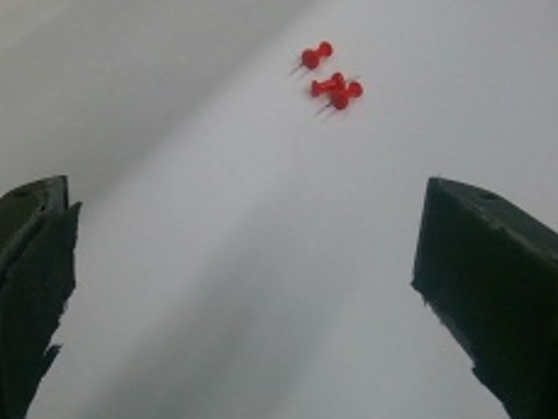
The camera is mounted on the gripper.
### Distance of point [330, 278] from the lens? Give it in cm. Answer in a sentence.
Point [330, 278] appears at a camera distance of 19.9cm.

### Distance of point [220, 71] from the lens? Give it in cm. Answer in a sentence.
Point [220, 71] appears at a camera distance of 22.9cm.

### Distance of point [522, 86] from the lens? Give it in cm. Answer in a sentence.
Point [522, 86] appears at a camera distance of 26.8cm.

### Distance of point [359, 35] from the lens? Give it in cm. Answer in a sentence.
Point [359, 35] appears at a camera distance of 25.9cm.

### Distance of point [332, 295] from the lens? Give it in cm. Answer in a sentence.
Point [332, 295] appears at a camera distance of 19.6cm.

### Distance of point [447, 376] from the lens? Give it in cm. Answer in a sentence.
Point [447, 376] appears at a camera distance of 19.3cm.

